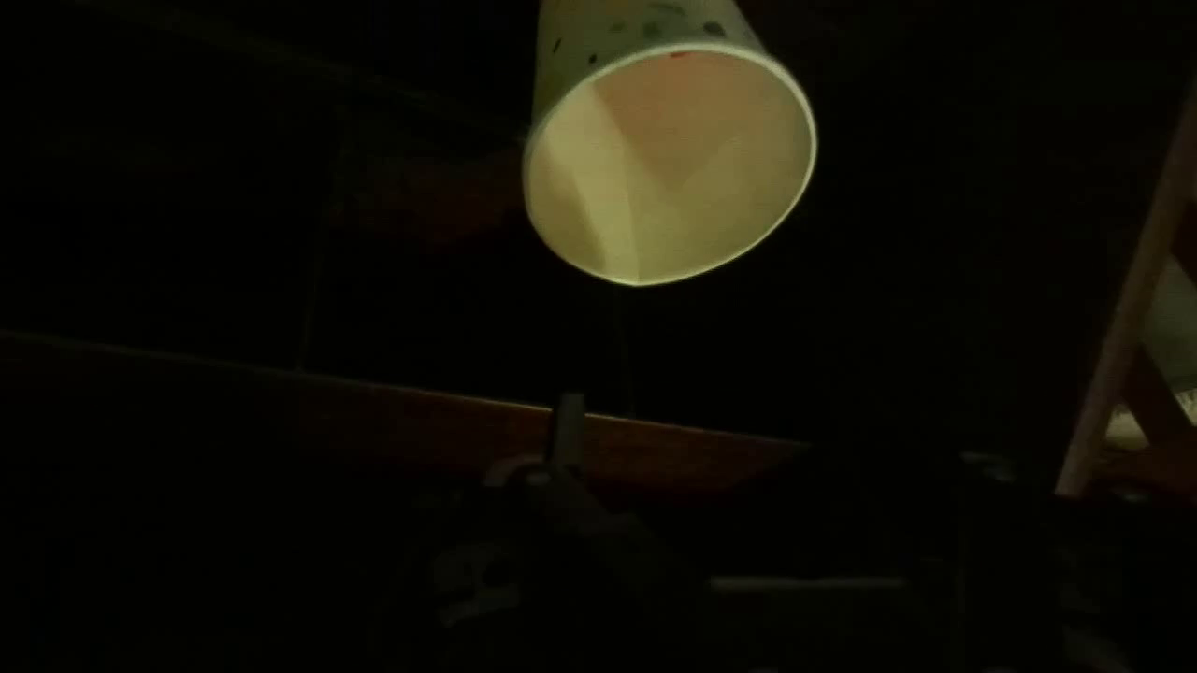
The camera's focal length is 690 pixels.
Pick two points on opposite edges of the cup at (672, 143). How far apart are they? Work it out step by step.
Real size ≈ 7.9 cm
Edge pixels: (524, 143), (817, 143)
Size in the image = 817 - 524 = 293 px
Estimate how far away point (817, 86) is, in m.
0.309
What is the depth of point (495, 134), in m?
0.300
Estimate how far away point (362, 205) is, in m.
0.317
